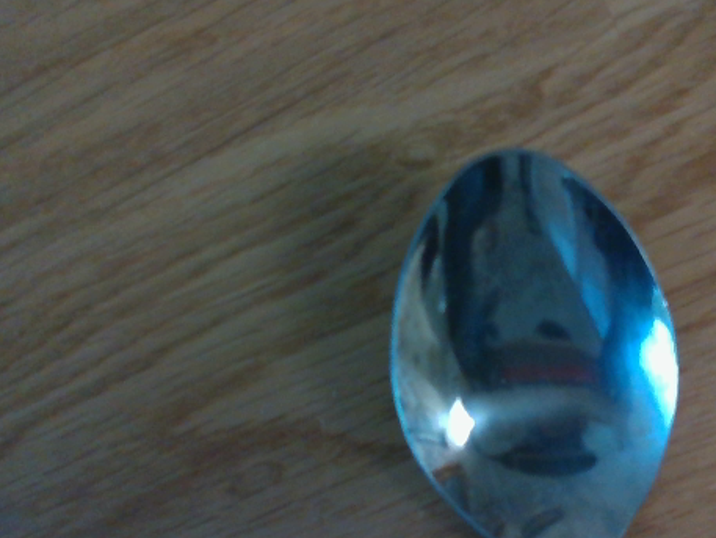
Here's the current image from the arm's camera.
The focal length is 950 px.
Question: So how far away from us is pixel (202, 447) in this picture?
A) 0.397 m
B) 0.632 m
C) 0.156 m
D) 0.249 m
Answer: C) 0.156 m

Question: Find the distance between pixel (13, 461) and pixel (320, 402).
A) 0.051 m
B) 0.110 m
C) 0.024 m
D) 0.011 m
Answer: A) 0.051 m

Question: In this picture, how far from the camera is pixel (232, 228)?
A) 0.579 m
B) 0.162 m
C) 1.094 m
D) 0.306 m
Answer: B) 0.162 m

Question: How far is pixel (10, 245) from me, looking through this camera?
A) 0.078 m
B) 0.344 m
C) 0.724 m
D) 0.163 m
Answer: D) 0.163 m

